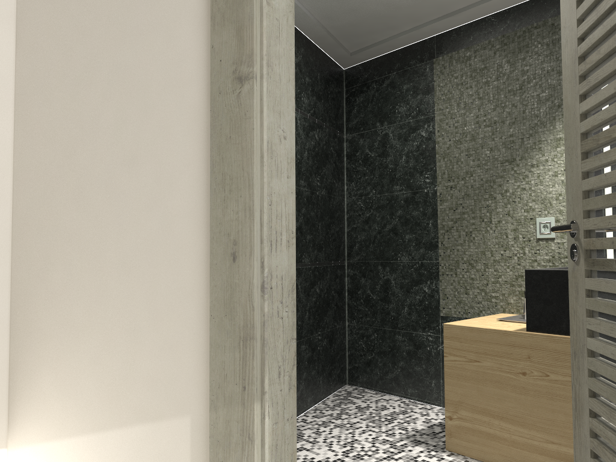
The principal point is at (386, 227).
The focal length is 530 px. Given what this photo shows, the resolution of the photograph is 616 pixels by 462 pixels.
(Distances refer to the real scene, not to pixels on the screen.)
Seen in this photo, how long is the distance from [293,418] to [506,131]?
2.68 meters

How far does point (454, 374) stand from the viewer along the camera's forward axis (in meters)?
3.02

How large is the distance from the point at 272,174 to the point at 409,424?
8.82 feet

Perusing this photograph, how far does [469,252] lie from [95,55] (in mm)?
2695

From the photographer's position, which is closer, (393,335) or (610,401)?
(610,401)

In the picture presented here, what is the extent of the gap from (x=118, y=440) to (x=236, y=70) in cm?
108

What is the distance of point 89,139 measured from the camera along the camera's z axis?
1.59m

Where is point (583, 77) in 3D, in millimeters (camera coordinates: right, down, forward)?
(672, -512, 1796)

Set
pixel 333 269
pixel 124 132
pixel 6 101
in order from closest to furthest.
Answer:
1. pixel 124 132
2. pixel 6 101
3. pixel 333 269

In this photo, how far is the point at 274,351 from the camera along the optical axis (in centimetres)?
127

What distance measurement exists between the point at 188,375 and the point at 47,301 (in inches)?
25.3

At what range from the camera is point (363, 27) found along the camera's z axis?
12.9 ft

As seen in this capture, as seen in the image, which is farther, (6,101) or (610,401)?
(6,101)

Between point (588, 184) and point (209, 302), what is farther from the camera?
point (588, 184)

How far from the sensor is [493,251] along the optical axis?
3.60 metres

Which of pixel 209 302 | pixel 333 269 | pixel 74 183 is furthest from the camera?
pixel 333 269

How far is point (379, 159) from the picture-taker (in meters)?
4.39

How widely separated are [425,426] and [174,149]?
2675 mm

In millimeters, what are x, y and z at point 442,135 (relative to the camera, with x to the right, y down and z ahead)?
(417, -689, 3934)

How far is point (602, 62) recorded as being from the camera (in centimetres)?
166

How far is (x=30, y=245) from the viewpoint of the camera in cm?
171

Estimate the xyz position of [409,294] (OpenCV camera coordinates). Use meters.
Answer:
(0.18, 0.53, 4.12)

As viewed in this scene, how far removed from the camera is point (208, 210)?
1.36 metres
